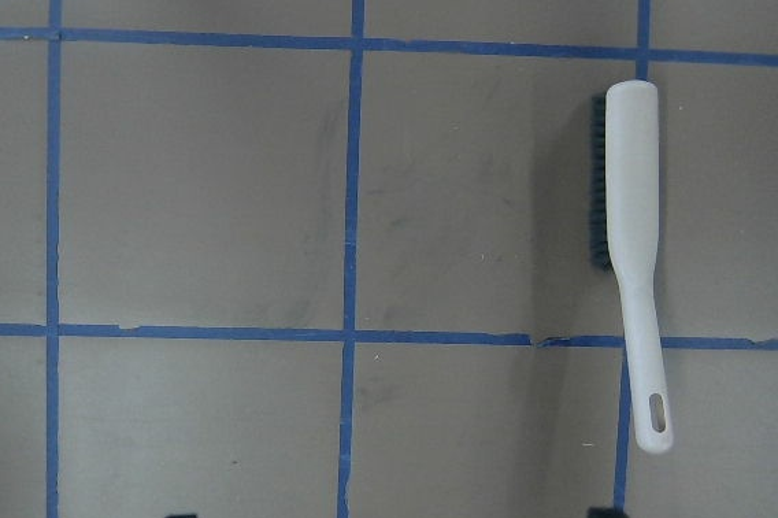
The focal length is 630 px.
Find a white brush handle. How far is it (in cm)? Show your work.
Position in the image: (633, 100)
Opposite edges: (628, 81), (645, 449)
Apparent size = sqrt((645 - 628)^2 + (449 - 81)^2) = 368 px
Physical size: about 28.0 cm
Distance from the camera = focal length * physical size / apparent size = 630 * 28.0 / 368 = 47.9 cm
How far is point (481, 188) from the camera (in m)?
0.53
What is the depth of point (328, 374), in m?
0.54
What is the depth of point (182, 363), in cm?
53.2
